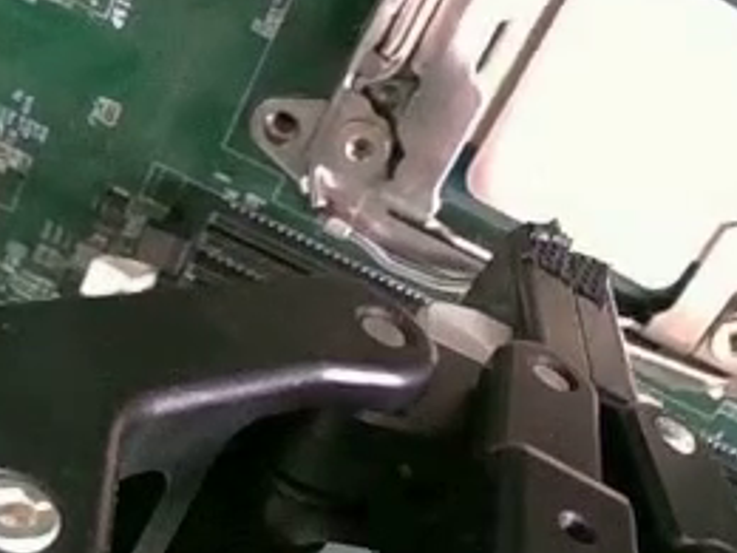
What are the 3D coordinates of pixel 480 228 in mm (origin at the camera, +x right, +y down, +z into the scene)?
(18, -8, 182)

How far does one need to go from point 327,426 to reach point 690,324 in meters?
0.092

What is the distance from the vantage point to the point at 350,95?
0.565 feet

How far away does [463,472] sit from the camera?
0.110 metres

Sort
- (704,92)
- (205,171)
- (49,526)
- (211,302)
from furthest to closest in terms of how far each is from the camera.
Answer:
(205,171) → (704,92) → (211,302) → (49,526)

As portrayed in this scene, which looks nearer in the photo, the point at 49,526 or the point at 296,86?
the point at 49,526

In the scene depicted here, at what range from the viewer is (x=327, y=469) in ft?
0.366

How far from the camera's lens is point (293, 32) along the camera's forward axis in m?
0.175

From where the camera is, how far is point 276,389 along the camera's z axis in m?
0.102

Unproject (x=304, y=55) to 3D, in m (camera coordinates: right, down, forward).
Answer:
(-0.009, -0.034, 0.176)

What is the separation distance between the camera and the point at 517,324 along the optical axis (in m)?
0.142

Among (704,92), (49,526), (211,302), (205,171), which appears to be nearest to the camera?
(49,526)

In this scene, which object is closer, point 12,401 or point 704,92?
point 12,401

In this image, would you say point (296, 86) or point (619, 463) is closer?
point (619, 463)

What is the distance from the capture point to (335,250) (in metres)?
0.188

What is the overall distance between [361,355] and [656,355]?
0.297 ft

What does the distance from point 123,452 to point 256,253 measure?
0.100 meters

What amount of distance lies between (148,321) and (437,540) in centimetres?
3.4

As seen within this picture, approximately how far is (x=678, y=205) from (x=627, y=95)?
20 mm

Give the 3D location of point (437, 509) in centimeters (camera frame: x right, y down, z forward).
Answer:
(0.7, 2.3, 11.2)

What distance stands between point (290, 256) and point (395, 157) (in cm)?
2.5

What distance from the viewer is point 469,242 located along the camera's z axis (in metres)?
0.183

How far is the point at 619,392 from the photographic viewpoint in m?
0.130
